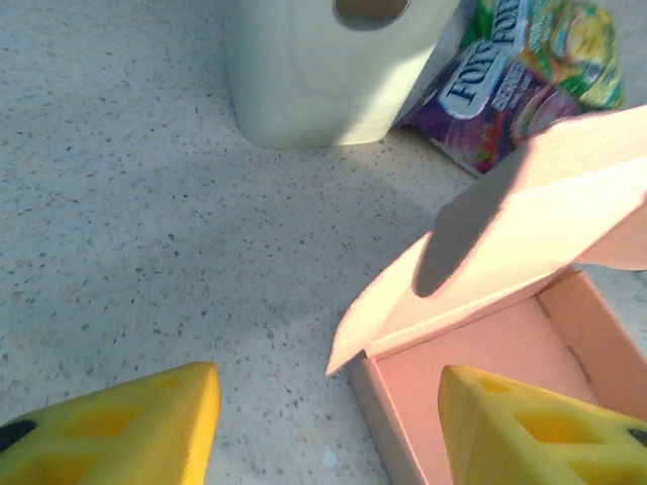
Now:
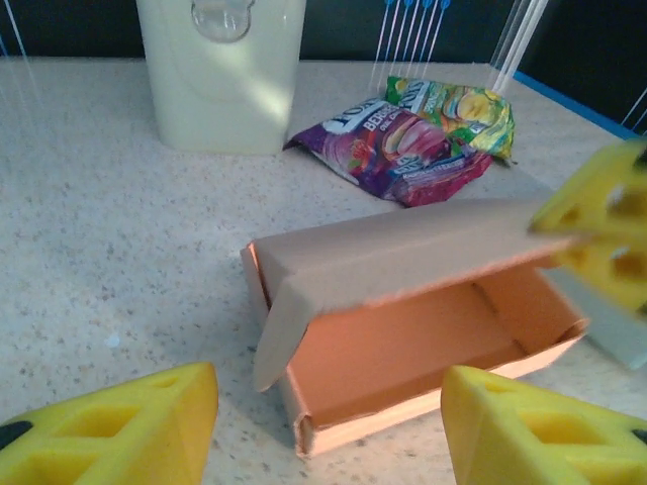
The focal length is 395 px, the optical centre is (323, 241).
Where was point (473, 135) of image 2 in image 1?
[588, 86]
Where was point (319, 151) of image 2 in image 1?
[441, 139]
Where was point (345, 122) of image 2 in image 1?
[470, 99]
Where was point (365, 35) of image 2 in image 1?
out of view
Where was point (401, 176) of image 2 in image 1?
hidden
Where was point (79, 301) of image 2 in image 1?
[269, 416]
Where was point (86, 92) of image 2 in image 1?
[103, 47]
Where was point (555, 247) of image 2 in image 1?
out of view
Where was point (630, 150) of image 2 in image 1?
out of view
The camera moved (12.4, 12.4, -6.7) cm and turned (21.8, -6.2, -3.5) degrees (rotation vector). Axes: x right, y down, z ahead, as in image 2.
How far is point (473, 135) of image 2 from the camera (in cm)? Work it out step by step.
Match in image 1: (588, 86)
Lens distortion: small
With the camera's turn undone = (588, 86) rotated by (-21.8, 6.2, 3.5) degrees = (639, 255)
Shift in x = 639 - 473 = 166 px
Pixels from centre = 639 - 323 = 316 px
Depth = (focal length * move right - pixels from centre * move ahead) / shift = (395 * 12.4 - 316 * (-6.7)) / 166 = (4898 - (-2117.2)) / 166 = 7015.2 / 166 = 42.3 cm
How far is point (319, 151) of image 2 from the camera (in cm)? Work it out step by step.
Match in image 1: (441, 139)
Lens distortion: small
With the camera's turn undone = (441, 139) rotated by (-21.8, 6.2, 3.5) degrees = (488, 300)
Shift in x = 488 - 319 = 169 px
Pixels from centre = 488 - 323 = 165 px
Depth = (focal length * move right - pixels from centre * move ahead) / shift = (395 * 12.4 - 165 * (-6.7)) / 169 = (4898 - (-1105.5)) / 169 = 6003.5 / 169 = 35.5 cm
